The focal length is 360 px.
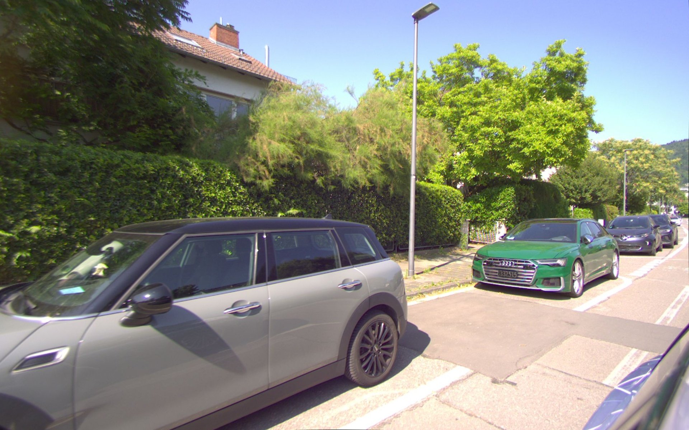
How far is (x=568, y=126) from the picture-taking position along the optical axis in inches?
486

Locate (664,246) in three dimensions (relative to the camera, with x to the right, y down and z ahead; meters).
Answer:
(14.02, 1.48, 15.42)

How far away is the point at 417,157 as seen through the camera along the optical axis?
340 inches

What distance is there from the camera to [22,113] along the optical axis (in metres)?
8.01

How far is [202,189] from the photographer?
22.3ft

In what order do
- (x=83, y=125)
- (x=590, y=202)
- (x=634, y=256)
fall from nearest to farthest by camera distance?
(x=83, y=125) → (x=634, y=256) → (x=590, y=202)

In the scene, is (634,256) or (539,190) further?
(539,190)

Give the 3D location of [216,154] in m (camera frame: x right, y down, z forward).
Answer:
(-2.78, -1.22, 8.02)

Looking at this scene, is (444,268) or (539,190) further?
(539,190)

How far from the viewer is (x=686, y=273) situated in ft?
29.9

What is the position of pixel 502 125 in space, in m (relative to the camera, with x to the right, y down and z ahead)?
(7.59, -3.83, 16.67)

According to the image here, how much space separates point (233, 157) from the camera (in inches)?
291

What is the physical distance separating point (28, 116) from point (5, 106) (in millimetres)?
528

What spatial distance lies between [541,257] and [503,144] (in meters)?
10.7

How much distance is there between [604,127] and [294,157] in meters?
15.4

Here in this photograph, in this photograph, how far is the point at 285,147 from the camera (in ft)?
24.1

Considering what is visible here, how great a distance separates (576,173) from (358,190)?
26.1m

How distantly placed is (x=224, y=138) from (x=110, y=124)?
4.03 m

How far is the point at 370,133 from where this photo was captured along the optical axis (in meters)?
8.51

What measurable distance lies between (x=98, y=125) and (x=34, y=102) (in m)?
1.39

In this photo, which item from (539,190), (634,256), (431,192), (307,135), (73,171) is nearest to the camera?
(73,171)

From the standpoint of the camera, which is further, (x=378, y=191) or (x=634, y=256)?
(x=634, y=256)

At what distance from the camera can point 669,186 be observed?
124 feet
